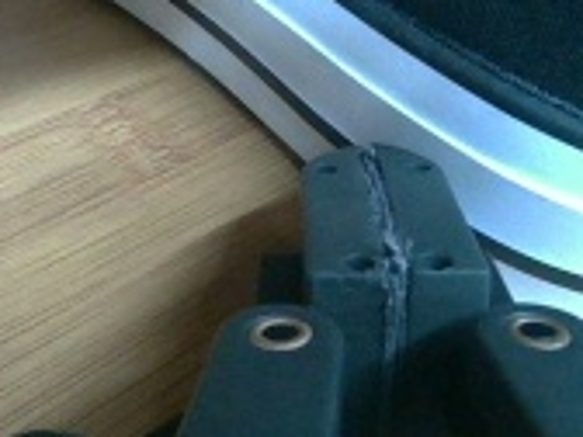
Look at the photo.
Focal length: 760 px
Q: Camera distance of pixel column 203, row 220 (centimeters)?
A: The depth of pixel column 203, row 220 is 11.7 centimeters.
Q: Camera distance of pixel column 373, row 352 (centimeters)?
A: The depth of pixel column 373, row 352 is 7.8 centimeters.
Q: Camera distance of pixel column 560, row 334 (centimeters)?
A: The depth of pixel column 560, row 334 is 7.2 centimeters.
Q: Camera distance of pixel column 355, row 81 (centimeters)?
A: The depth of pixel column 355, row 81 is 10.2 centimeters.
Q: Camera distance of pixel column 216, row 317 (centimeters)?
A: The depth of pixel column 216, row 317 is 10.8 centimeters.
